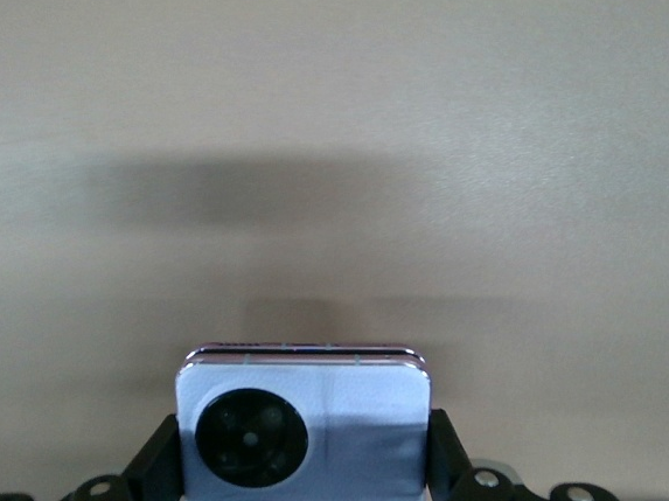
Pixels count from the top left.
<question>which of the surface at (7, 370) and the surface at (611, 62) does the camera see from farther away
a) the surface at (7, 370) b) the surface at (611, 62)</question>
<answer>a)</answer>
<question>At what distance from the camera does the surface at (263, 409) appear?
a) 7.5 centimetres b) 13.3 centimetres c) 4.2 centimetres</question>
<answer>b)</answer>
<question>Which is nearer to the camera, would you say: the surface at (439, 18) or the surface at (455, 429)?
a) the surface at (455, 429) b) the surface at (439, 18)</question>
<answer>b)</answer>
<question>What distance is there between the surface at (455, 429) and the surface at (263, 409)?
a) 46.6 centimetres b) 22.7 centimetres c) 11.1 centimetres d) 5.4 centimetres</question>
<answer>c)</answer>
